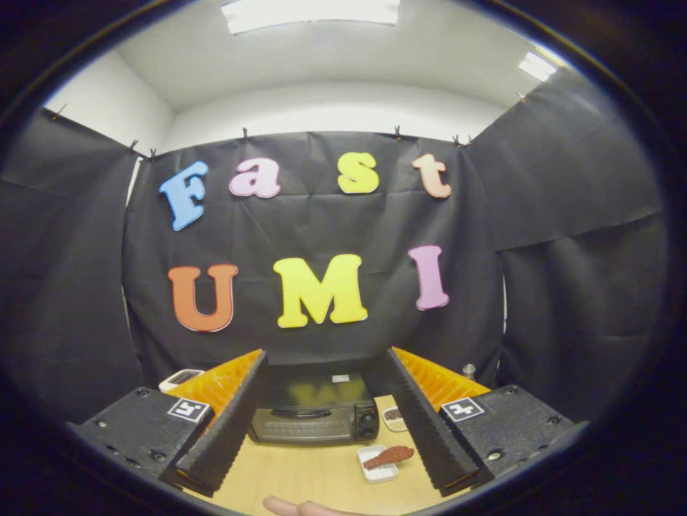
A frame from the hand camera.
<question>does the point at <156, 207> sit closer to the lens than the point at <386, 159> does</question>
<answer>Yes</answer>
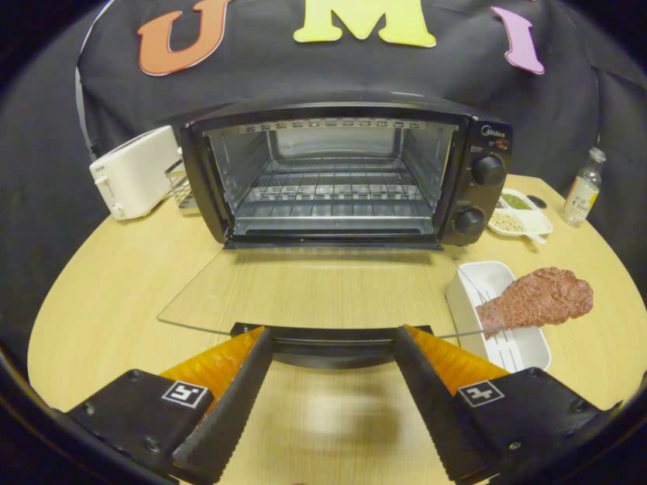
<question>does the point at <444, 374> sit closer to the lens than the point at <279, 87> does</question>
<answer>Yes</answer>
